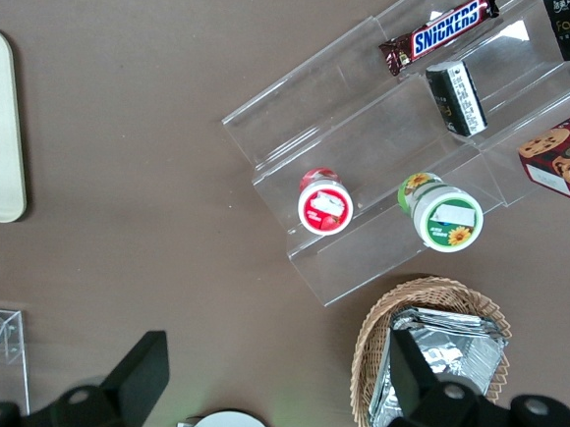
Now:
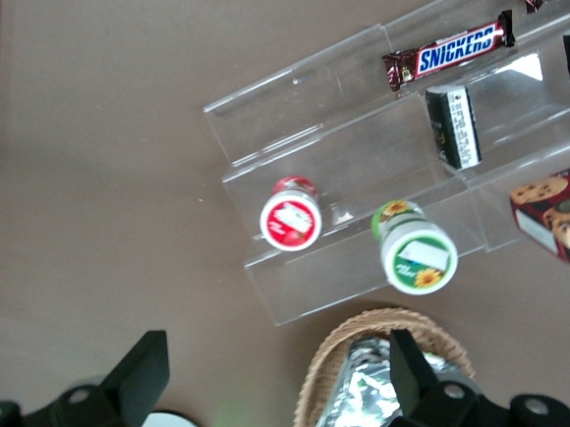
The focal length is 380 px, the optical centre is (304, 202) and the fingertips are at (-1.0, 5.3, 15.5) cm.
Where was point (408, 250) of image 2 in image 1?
[438, 213]
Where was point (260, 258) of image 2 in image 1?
[302, 246]
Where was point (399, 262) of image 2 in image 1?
[432, 225]
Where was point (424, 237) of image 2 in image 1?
[450, 199]
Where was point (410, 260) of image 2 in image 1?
[441, 222]
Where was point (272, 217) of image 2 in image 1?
[309, 206]
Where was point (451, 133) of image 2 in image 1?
[456, 105]
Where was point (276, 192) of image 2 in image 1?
[306, 185]
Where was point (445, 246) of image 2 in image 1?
[470, 205]
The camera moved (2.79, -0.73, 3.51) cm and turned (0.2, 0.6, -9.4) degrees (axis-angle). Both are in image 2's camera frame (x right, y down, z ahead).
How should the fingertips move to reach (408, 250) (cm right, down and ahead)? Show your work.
In image 1: (438, 213)
Lens distortion: small
Corrected for the turn = (438, 213) rotated by (-0.2, -0.6, 9.4) degrees = (430, 236)
Parallax in x = 430 - 408 = 22 px
Pixels from centre = 430 - 304 = 126 px
Depth = (focal length × move right - pixels from centre × move ahead) / parallax = (380 × 2.79 - 126 × 3.51) / 22 = (1060.2 - 442.26) / 22 = 617.94 / 22 = 28.1 cm
Right of the camera = (x - centre x) × depth / focal length = (408 - 304) × 28.1 / 380 = 7.7 cm
Down from the camera = (y - centre y) × depth / focal length = (250 - 202) × 28.1 / 380 = 3.5 cm
Offset = (right, down, depth) - fingertips = (7.7, 3.5, 28.1) - (-1.0, 5.3, 15.5) = (8.7, -1.8, 12.6) cm
Between the fingers? no
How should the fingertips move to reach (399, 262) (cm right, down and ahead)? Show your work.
In image 1: (432, 225)
Lens distortion: small
Corrected for the turn = (432, 225) rotated by (-0.2, -0.6, 9.4) degrees = (422, 246)
Parallax in x = 422 - 399 = 23 px
Pixels from centre = 422 - 304 = 118 px
Depth = (focal length × move right - pixels from centre × move ahead) / parallax = (380 × 2.79 - 118 × 3.51) / 23 = (1060.2 - 414.18) / 23 = 646.02 / 23 = 28.1 cm
Right of the camera = (x - centre x) × depth / focal length = (399 - 304) × 28.1 / 380 = 7.0 cm
Down from the camera = (y - centre y) × depth / focal length = (262 - 202) × 28.1 / 380 = 4.4 cm
Offset = (right, down, depth) - fingertips = (7.0, 4.4, 28.1) - (-1.0, 5.3, 15.5) = (8.0, -0.9, 12.6) cm
Between the fingers? no
